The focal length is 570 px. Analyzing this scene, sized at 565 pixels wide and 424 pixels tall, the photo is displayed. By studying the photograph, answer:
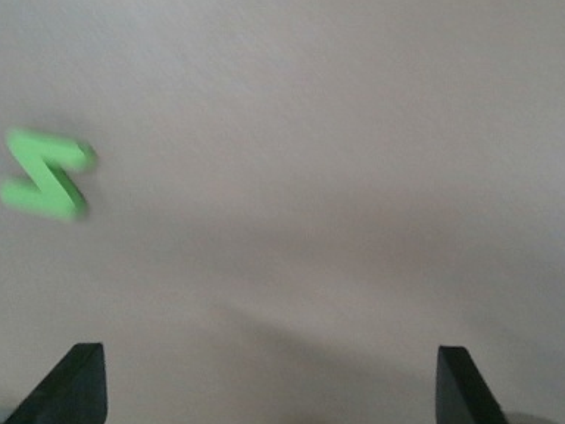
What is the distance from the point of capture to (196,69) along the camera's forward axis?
22.5 cm

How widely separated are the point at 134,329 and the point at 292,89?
0.388 feet

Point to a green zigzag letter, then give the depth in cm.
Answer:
(46, 172), 23.1 cm

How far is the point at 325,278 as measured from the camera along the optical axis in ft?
0.76

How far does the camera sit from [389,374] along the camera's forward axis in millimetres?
234

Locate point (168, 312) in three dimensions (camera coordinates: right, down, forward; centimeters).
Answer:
(-4.7, 4.1, 24.1)

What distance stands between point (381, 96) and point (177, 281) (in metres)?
0.11

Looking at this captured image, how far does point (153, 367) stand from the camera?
245mm

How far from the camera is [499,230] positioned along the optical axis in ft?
0.72

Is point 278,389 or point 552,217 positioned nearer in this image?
point 552,217

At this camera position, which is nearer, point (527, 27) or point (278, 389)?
point (527, 27)

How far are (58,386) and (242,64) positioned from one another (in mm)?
137

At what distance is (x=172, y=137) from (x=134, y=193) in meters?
0.03

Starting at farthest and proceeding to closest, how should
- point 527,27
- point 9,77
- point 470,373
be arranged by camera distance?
point 9,77
point 527,27
point 470,373

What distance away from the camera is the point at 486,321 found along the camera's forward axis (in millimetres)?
227

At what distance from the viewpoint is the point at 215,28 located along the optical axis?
8.73 inches

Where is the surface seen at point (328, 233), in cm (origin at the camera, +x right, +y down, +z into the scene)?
(1.9, 0.8, 22.9)

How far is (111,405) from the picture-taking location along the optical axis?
9.81 inches
